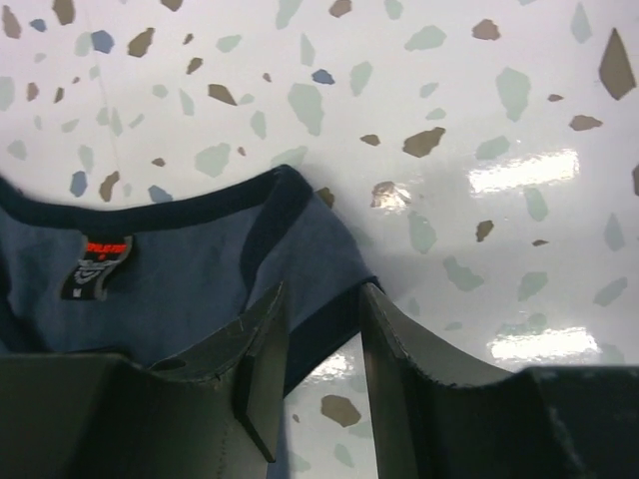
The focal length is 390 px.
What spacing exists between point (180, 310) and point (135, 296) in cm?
3.0

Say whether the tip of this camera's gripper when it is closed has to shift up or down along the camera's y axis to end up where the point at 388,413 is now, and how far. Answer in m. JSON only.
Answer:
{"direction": "down", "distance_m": 0.019}

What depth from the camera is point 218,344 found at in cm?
8.6

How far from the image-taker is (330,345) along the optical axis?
7.11 inches

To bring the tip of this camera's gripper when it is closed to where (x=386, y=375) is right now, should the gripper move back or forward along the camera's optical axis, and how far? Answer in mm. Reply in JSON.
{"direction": "back", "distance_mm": 61}

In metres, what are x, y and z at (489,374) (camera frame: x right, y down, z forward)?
(0.028, 0.022, 0.067)

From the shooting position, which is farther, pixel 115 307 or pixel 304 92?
pixel 115 307

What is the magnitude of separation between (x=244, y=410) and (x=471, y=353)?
139 millimetres

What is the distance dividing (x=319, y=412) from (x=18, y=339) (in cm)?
19.8

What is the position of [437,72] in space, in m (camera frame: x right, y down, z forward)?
(0.049, -0.076, 0.172)

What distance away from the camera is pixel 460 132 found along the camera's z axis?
0.172 metres

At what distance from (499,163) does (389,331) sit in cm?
11.0

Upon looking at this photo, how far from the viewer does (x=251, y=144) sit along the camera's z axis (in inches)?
7.83

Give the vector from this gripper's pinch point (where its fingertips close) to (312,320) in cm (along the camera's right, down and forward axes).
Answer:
(-0.6, 1.6, 2.9)

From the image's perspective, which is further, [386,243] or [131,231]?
[131,231]

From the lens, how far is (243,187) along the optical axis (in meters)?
0.200

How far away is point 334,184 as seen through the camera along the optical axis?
0.190 meters

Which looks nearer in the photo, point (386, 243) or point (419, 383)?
point (419, 383)

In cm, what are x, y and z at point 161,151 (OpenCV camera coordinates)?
(-9.1, -5.2, 21.3)

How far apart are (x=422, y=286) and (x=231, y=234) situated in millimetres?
101

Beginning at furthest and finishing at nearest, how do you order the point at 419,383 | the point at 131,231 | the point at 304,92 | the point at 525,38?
the point at 131,231, the point at 304,92, the point at 525,38, the point at 419,383

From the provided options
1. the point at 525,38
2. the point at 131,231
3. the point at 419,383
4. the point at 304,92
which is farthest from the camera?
the point at 131,231

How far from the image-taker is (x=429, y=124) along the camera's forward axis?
0.175 meters

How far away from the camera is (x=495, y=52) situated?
6.50 inches

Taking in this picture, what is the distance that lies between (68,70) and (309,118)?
150 millimetres

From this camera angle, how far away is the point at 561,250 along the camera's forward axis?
0.546ft

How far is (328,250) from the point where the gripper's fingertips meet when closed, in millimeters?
31
